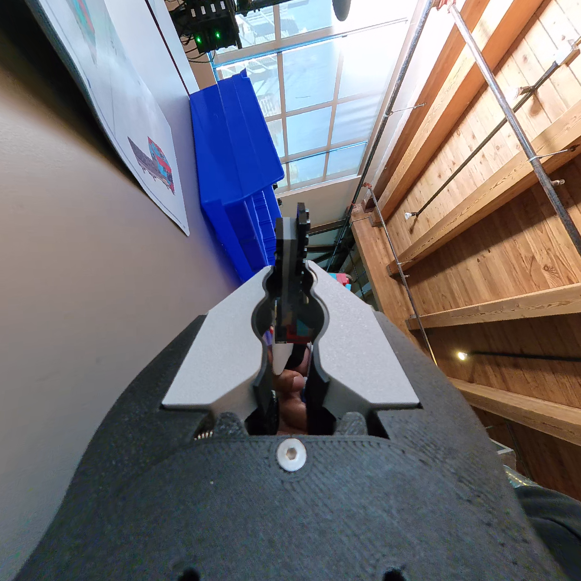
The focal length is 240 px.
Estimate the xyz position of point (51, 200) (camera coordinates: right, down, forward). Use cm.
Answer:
(-8.6, -3.2, 8.8)

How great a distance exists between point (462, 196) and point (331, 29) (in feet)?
7.96

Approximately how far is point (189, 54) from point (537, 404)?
5031mm

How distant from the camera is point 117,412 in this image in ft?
0.20

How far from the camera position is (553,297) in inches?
85.02

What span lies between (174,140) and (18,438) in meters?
0.28

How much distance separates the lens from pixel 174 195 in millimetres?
211

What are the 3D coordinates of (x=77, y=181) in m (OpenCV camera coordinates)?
(-0.090, -0.046, 0.102)

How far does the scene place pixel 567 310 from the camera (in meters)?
2.06

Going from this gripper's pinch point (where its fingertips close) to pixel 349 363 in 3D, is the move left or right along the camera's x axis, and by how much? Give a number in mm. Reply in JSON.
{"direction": "right", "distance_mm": 18}

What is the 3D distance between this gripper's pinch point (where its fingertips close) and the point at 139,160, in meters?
0.12

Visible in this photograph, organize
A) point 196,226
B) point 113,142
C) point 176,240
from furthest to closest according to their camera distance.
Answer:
point 196,226 → point 176,240 → point 113,142

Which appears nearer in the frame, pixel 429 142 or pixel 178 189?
pixel 178 189

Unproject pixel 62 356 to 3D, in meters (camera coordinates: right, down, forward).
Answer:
(-0.071, 0.021, 0.076)

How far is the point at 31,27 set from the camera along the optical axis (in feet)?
0.33

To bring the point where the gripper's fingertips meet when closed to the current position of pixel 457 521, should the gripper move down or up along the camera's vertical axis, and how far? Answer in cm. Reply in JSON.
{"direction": "down", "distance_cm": 5.6}

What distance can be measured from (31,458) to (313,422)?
189mm

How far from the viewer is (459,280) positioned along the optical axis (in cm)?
365.8

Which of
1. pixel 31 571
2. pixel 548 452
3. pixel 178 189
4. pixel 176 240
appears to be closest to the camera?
pixel 31 571

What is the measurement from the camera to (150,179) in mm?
172

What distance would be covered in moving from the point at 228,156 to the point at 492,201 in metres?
3.18

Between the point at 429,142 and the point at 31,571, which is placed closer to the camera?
the point at 31,571

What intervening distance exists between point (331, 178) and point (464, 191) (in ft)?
7.41

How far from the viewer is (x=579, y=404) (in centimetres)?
247.9

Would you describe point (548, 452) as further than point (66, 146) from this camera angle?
Yes

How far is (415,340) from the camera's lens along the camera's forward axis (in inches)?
193.76

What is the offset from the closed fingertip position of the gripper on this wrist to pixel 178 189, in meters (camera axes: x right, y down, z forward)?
(-0.103, -0.076, 0.071)
